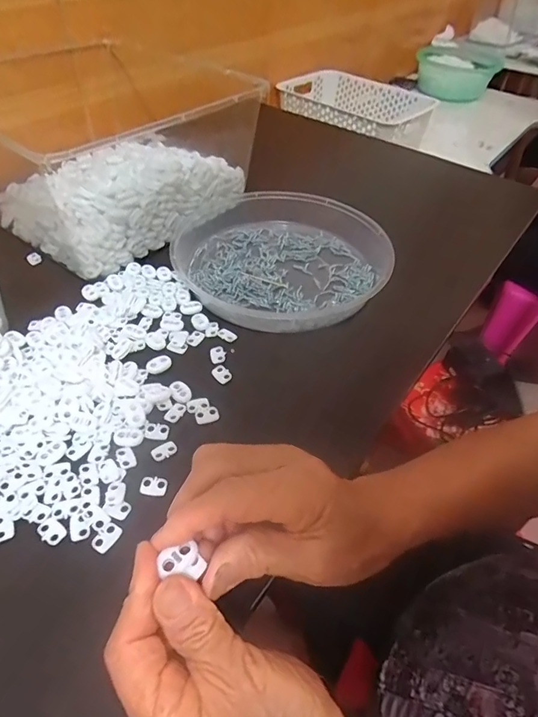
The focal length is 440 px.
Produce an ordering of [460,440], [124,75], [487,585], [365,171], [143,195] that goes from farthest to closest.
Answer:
1. [365,171]
2. [124,75]
3. [143,195]
4. [487,585]
5. [460,440]

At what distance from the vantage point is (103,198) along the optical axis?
1.488 feet

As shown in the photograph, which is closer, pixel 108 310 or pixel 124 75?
pixel 108 310

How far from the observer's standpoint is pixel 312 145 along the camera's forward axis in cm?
89.9

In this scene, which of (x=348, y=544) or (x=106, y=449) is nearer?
(x=348, y=544)

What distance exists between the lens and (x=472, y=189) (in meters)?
0.789

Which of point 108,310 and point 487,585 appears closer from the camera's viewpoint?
point 487,585

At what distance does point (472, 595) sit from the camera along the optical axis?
0.345 metres

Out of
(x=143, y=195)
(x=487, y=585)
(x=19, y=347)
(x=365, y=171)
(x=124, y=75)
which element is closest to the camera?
(x=487, y=585)

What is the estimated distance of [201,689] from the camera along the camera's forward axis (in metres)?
0.181

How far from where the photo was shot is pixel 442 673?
0.299 meters

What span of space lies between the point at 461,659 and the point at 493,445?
147 millimetres

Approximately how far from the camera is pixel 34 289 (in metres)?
0.463

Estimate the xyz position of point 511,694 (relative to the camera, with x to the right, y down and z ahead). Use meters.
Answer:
(0.141, 0.196, 0.257)

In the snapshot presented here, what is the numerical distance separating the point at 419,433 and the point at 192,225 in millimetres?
498

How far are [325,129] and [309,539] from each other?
0.847m

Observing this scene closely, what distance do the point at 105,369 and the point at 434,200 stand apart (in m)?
0.742

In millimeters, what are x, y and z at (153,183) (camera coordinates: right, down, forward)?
(-121, -185, 464)

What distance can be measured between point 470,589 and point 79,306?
1.424 feet

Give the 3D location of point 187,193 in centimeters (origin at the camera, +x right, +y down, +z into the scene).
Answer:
(-9.4, -19.0, 50.9)

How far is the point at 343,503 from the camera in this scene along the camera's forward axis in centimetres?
21.5

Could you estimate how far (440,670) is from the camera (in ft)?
0.992

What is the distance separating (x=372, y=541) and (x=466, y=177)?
0.728m
